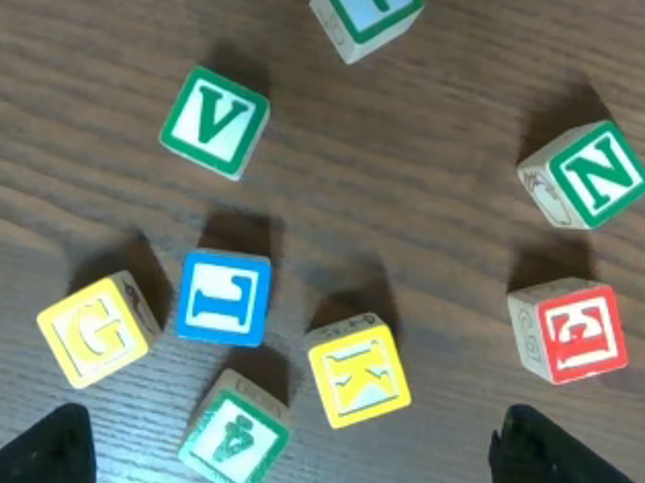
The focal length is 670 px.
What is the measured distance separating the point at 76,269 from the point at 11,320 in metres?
0.032

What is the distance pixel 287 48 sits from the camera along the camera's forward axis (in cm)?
26.1

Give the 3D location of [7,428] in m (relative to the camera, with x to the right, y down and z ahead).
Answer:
(-0.124, 0.073, 0.257)

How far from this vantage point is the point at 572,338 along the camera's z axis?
0.799ft

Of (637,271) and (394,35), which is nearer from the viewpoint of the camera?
(394,35)

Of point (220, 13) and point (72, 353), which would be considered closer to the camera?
point (72, 353)

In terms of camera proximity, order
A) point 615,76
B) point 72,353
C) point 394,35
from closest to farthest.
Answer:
point 72,353 < point 394,35 < point 615,76

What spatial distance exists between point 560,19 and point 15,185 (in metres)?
0.228

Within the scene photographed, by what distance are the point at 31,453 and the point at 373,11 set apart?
19.6cm

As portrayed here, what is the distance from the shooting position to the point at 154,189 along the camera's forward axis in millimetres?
259

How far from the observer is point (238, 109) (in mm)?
230

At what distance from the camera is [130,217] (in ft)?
0.847

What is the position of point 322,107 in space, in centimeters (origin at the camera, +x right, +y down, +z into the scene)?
(0.0, -5.3, 26.3)

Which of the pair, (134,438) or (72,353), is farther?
(134,438)

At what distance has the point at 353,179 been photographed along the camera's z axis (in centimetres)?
26.5

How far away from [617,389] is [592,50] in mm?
138

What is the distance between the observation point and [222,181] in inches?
10.26

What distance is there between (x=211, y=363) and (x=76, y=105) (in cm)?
11.5

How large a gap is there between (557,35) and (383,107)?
7.7 cm

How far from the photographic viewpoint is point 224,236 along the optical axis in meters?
0.262

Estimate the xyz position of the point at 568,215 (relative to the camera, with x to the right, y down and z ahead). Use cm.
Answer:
(9.1, -1.0, 25.1)

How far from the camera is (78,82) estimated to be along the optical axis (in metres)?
0.255

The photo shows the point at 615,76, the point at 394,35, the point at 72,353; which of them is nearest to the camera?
the point at 72,353
